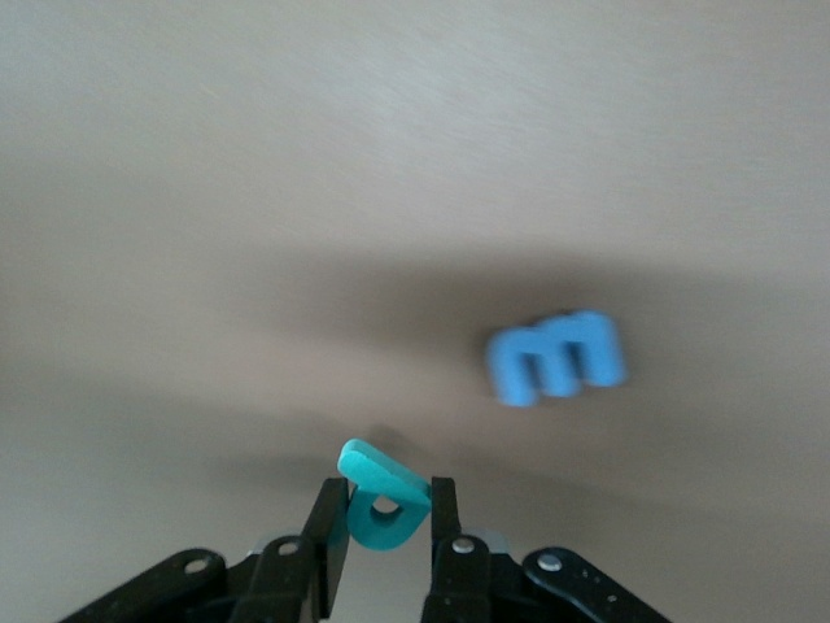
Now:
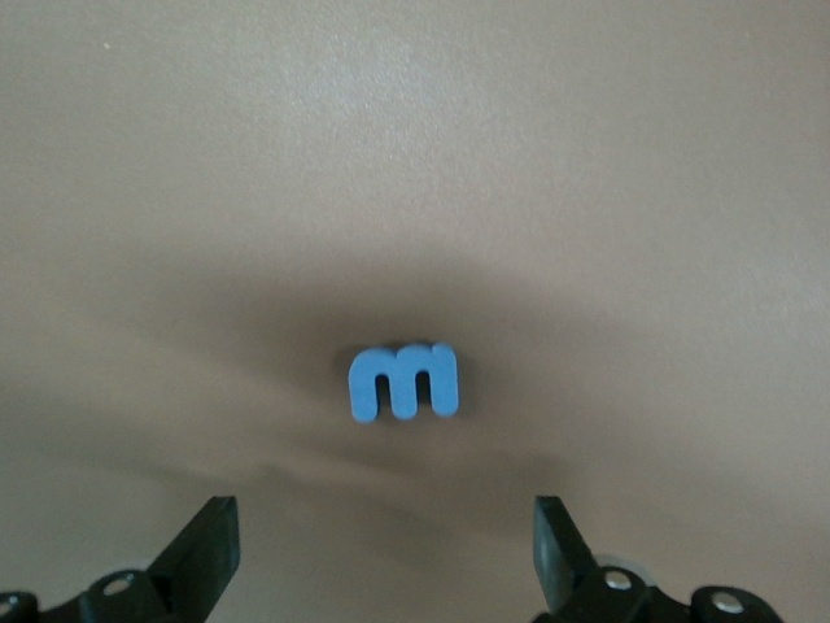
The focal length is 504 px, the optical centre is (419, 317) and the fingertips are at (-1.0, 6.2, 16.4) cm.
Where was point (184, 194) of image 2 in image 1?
[294, 206]
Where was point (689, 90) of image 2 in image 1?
out of view
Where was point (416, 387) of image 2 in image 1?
[568, 361]
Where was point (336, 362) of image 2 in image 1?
[473, 347]
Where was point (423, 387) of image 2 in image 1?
[576, 360]
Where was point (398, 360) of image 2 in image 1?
[544, 336]
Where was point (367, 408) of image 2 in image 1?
[514, 388]
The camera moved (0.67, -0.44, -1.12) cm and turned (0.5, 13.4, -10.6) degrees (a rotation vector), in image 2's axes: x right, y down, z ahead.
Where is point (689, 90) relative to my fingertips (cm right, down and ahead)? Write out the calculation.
In image 1: out of view, so can't triangulate
Depth by eye ≈ 16.3 cm
Right of the camera = (x - centre x) · depth / focal length = (689 - 419) · 16.3 / 504 = 8.7 cm
Down from the camera = (y - centre y) · depth / focal length = (90 - 317) · 16.3 / 504 = -7.3 cm
From the fingertips = (right, down, depth) - fingertips = (8.7, -7.3, 16.3) - (-1.0, 6.2, 16.4) = (9.7, -13.5, -0.1) cm
Would closing now pinch that exact spot? no
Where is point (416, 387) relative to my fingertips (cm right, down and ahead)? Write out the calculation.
In image 1: (568, 361)
Lens distortion: small
Without the rotation = (568, 361) rotated by (-0.5, -13.4, 10.6) degrees = (436, 379)
Disparity in x = 436 - 416 = 20 px
Pixels from centre = 436 - 419 = 17 px
Depth = (focal length · move right - pixels from centre · move ahead) / disparity = (504 · 0.67 - 17 · (-1.12)) / 20 = (337.68 - (-19.04)) / 20 = 356.72 / 20 = 17.8 cm
Right of the camera = (x - centre x) · depth / focal length = (416 - 419) · 17.8 / 504 = -0.1 cm
Down from the camera = (y - centre y) · depth / focal length = (387 - 317) · 17.8 / 504 = 2.5 cm
From the fingertips = (right, down, depth) - fingertips = (-0.1, 2.5, 17.8) - (-1.0, 6.2, 16.4) = (0.9, -3.7, 1.4) cm
Would closing now pinch that exact spot? no
